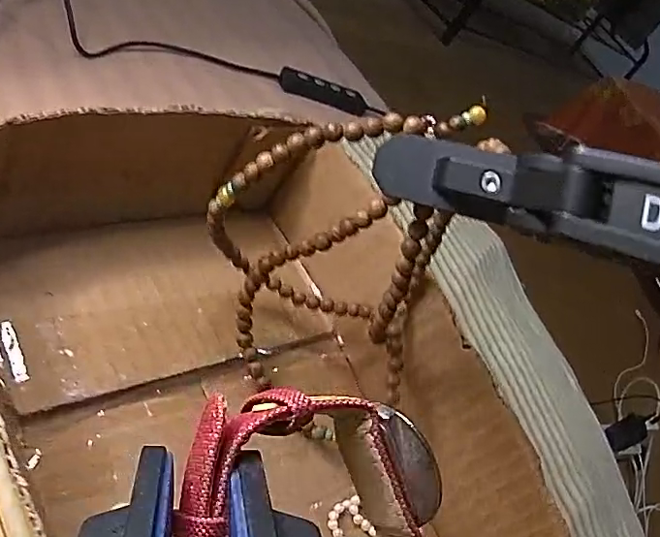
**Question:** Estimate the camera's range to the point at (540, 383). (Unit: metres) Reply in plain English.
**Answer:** Approximately 0.366 meters.

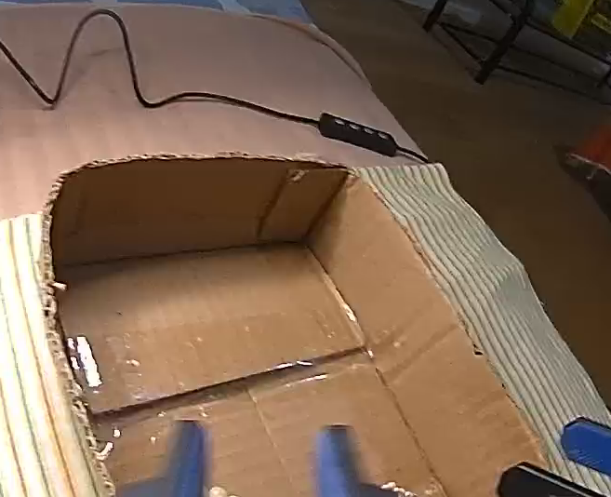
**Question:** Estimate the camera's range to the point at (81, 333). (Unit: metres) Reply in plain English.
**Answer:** Approximately 0.238 meters.

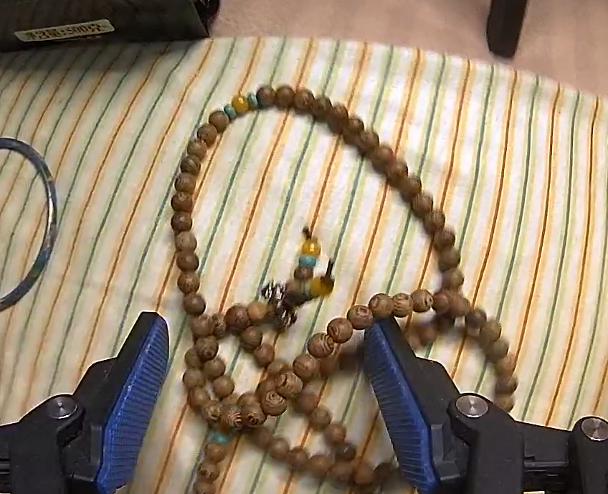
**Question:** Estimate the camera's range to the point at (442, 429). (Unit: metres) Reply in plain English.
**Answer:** Approximately 0.073 meters.

